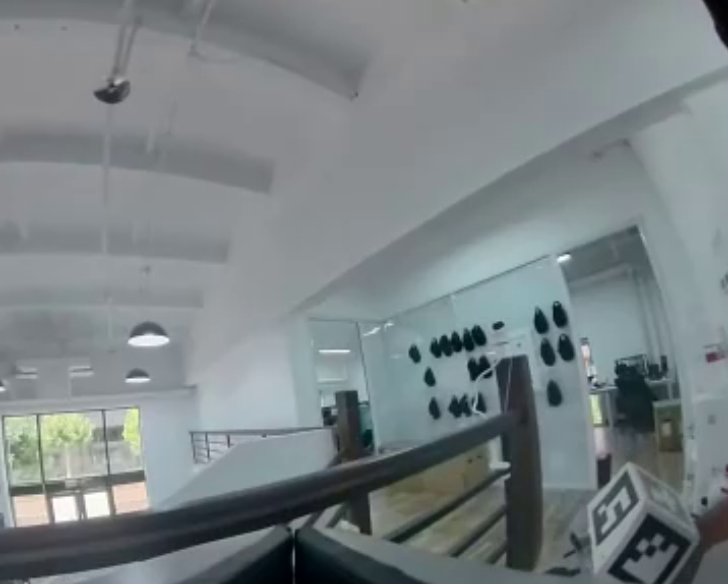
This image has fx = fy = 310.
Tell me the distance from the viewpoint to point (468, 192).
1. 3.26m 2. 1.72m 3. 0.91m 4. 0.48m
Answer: 2
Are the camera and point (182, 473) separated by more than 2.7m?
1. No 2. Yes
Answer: 2
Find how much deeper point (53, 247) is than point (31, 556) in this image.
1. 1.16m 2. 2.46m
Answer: 2
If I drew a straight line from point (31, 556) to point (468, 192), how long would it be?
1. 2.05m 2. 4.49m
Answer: 1
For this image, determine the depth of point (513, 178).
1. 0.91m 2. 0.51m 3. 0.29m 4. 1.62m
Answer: 4
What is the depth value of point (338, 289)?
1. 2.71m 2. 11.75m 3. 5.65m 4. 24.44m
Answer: 1
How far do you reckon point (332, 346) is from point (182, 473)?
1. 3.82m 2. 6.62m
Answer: 1
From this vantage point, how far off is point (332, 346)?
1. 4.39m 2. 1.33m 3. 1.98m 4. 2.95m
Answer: 1
